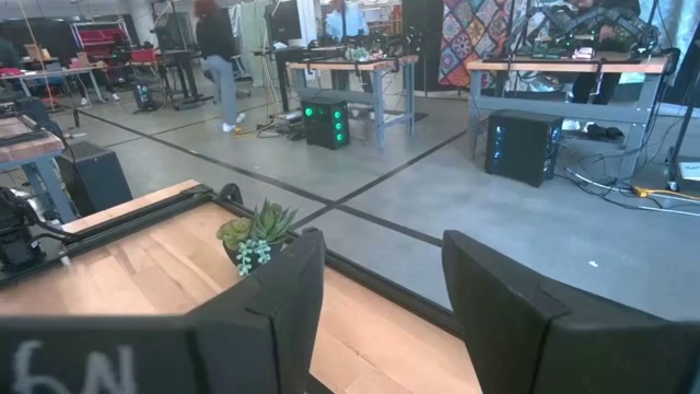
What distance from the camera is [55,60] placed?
16.224 feet

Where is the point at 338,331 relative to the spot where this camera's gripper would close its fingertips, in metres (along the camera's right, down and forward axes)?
(-0.025, 0.164, 0.371)

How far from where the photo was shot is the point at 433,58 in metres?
5.72

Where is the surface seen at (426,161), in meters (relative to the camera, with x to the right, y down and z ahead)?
(0.699, -0.312, 3.253)

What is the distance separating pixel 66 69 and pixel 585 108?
20.937 ft

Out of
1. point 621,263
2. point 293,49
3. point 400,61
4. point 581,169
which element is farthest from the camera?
point 293,49

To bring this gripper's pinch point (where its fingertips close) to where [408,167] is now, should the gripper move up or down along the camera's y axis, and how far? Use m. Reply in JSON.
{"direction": "up", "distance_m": 0.263}

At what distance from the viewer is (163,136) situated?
4739 mm

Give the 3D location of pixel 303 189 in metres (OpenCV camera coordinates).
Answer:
(-0.376, -0.048, 2.931)

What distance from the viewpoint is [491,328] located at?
7.6 cm

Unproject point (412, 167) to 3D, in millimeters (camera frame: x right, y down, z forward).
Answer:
(560, -244, 3147)

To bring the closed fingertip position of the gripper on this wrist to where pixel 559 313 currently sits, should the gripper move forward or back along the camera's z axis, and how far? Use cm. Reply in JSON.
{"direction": "back", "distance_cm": 4.9}

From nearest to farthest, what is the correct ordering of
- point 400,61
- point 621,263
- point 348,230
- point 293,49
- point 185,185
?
1. point 185,185
2. point 621,263
3. point 348,230
4. point 400,61
5. point 293,49

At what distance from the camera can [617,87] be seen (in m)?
2.47

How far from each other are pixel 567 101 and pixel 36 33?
647.6 centimetres

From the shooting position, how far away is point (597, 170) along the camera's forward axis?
266.0 centimetres

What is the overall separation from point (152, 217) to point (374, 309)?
0.57 meters

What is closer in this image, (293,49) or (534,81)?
(534,81)

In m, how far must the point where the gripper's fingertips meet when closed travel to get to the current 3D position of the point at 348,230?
2.22

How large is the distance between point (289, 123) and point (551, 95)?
279.6cm

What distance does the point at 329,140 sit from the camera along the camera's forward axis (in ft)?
12.25

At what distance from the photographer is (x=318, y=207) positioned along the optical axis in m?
2.63

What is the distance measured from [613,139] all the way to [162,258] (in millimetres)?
2999

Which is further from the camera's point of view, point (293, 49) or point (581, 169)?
point (293, 49)

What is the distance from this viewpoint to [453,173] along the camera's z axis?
9.768 feet

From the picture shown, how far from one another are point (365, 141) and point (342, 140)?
307 millimetres
